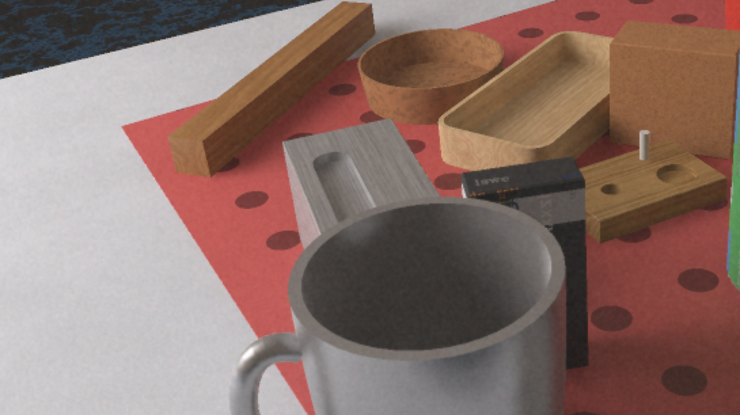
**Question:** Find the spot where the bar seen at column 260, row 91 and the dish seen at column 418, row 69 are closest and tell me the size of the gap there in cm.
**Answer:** about 3.8 centimetres

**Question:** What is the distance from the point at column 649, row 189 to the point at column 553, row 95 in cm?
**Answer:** about 14.4 centimetres

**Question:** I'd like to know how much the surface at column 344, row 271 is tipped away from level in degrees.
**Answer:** about 89 degrees

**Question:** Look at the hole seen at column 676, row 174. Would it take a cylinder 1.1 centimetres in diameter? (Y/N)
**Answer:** Y

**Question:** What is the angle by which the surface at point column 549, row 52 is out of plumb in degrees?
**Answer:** about 1 degree

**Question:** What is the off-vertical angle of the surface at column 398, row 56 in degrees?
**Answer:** about 7 degrees

